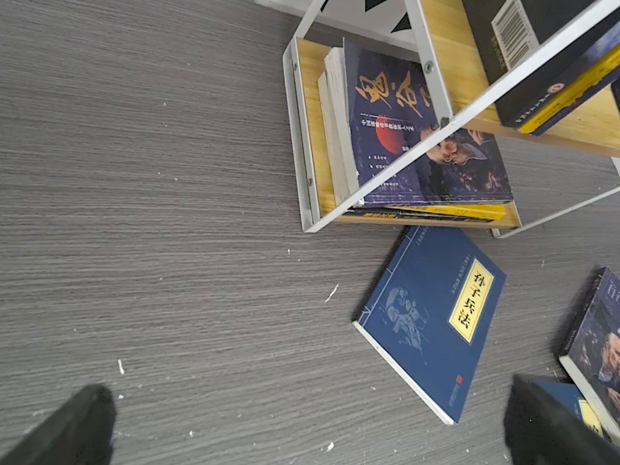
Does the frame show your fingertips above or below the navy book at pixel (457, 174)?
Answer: below
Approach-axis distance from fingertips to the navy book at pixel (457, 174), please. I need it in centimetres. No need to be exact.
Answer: 32 cm
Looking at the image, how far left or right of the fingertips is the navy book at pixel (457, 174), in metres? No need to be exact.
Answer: right 0.16 m
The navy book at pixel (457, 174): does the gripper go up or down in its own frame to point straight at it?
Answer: down
